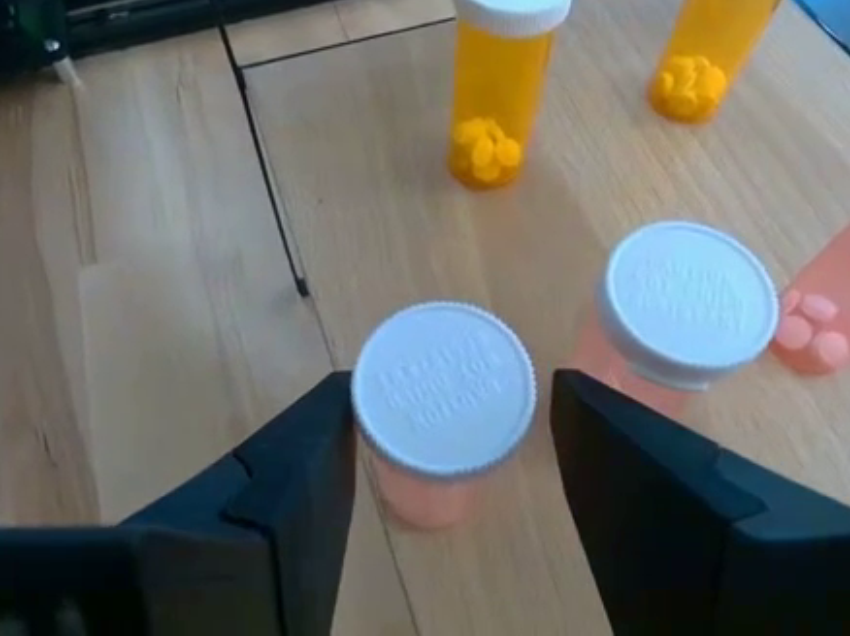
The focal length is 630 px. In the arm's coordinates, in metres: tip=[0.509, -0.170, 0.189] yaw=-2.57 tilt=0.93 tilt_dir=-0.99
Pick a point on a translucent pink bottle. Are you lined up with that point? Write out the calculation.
Translucent pink bottle: pixel (678, 318)
Where the gripper would land if lowered straight down: (465, 394)
Offset right in the image ≈ 0.032 m
Offset up in the image ≈ 0.005 m
Image right, in the arm's axes = (cos(yaw), sin(yaw)) = (cos(-2.57), sin(-2.57)) = (-0.841, -0.541)
Image up, in the arm's axes = (-sin(yaw), cos(yaw)) = (0.541, -0.841)
Move = offset right × image right + offset up × image up = 0.032 × (-0.841, -0.541) + 0.005 × (0.541, -0.841) = (-0.024, -0.022) m
New position = tip + move = (0.509, -0.170) + (-0.024, -0.022) = (0.485, -0.192) m
Length of the move = √((-0.024)² + (-0.022)²) = 0.033 m
Lined up (within 0.02 m)? 0.033 ≥ 0.02, so no
